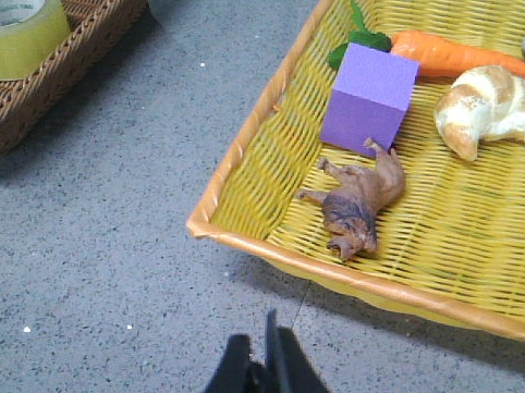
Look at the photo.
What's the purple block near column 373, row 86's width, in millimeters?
57 mm.
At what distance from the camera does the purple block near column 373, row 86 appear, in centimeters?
41.8 cm.
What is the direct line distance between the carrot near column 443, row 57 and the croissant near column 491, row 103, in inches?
2.9 in.
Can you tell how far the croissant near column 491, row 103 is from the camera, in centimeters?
43.4 cm.
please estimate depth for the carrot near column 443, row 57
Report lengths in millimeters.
482 mm.
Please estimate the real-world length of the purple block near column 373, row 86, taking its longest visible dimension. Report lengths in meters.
0.081 m.
